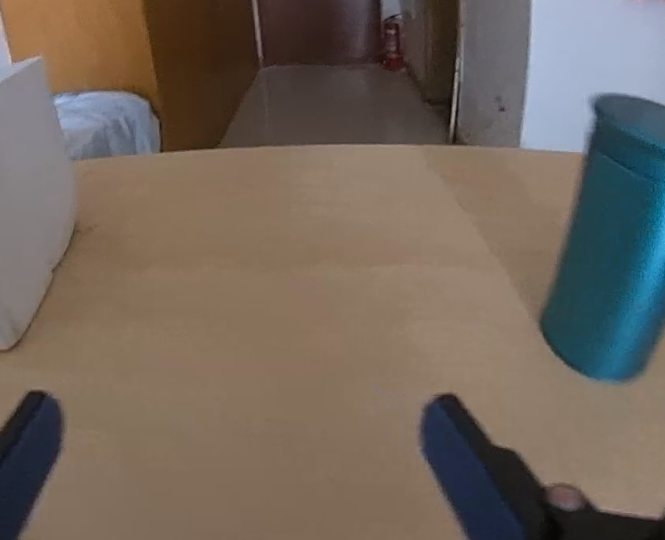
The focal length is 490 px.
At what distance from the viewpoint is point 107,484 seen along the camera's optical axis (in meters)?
0.202

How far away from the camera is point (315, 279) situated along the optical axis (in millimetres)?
335

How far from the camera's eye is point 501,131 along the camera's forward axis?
1721 mm

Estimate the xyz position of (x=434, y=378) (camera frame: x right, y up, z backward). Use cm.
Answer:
(5.8, -6.0, -26.5)

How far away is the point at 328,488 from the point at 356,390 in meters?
0.061

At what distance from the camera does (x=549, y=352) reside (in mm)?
278

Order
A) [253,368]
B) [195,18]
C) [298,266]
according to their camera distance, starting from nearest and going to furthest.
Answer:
[253,368] < [298,266] < [195,18]

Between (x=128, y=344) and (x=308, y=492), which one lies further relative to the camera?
(x=128, y=344)

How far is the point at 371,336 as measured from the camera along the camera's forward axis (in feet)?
0.958

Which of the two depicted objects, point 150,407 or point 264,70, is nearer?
point 150,407

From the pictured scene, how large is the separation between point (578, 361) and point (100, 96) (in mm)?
1681

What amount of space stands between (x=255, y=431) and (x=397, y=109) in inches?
113.02

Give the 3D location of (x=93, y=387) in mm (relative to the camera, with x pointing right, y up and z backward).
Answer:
(-137, -70, -251)

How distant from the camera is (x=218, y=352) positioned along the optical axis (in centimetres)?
27.9

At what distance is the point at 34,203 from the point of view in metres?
0.316

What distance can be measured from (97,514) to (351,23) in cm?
405.8

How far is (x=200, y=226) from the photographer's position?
1.296 feet

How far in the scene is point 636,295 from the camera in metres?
0.222

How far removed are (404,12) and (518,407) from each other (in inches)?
148.07

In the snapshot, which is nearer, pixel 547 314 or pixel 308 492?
pixel 308 492

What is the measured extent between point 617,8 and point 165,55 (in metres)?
1.634

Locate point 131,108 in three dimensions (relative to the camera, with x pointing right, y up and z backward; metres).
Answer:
(-0.659, 0.546, -1.461)

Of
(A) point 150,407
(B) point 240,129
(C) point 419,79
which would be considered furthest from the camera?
(C) point 419,79
